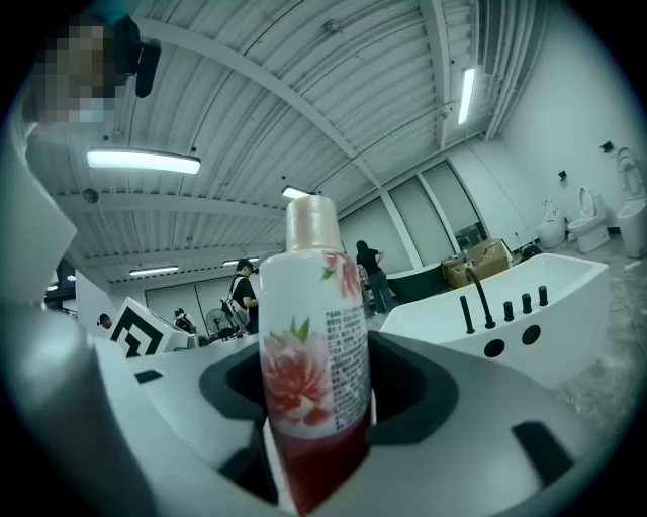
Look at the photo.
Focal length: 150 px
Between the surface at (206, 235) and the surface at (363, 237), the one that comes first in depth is the surface at (206, 235).
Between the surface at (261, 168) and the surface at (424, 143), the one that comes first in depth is the surface at (261, 168).
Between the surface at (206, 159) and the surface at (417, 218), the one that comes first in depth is the surface at (206, 159).
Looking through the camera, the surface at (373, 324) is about 2.73 meters away.
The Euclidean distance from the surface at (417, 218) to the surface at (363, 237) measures 1.51 meters.
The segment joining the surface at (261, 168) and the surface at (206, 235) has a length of 2.26 meters.
